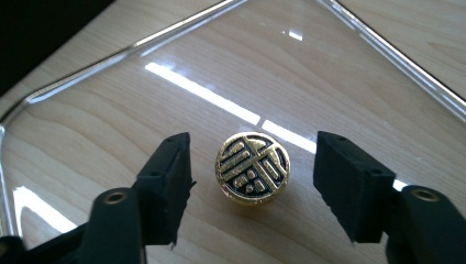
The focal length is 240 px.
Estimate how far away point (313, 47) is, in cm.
16.6
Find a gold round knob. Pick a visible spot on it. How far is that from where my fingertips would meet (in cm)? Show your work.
Where the fingertips would meet: pixel (251, 145), depth ≈ 11.2 cm
Gold round knob: pixel (253, 160), depth ≈ 9.0 cm
Forward = object depth - fingertip depth = 9.0 - 11.2 = -2.2 cm
Right of the fingertips ≈ -0.1 cm
Down from the fingertips ≈ 0.4 cm
Total distance = sqrt(forward^2 + right^2 + down^2) = sqrt((-2.2)^2 + (-0.1)^2 + 0.4^2) = 2.2 cm
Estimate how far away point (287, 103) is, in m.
0.149
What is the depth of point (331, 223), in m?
0.120
